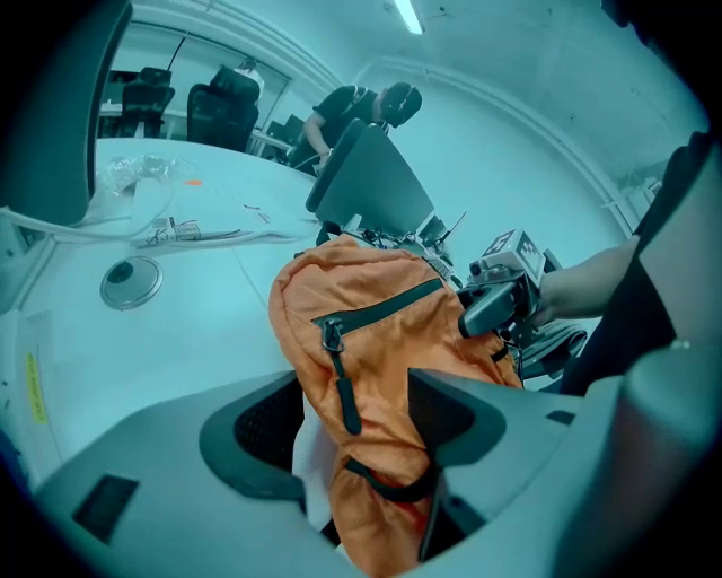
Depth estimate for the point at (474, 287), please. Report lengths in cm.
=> 22.7 cm.
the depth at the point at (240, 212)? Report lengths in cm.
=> 23.3 cm.
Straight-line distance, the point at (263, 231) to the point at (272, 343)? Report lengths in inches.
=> 7.0 in.
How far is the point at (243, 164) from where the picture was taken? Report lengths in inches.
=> 17.2 in.
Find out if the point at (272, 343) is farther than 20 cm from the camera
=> No.
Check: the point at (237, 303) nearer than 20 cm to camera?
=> Yes.
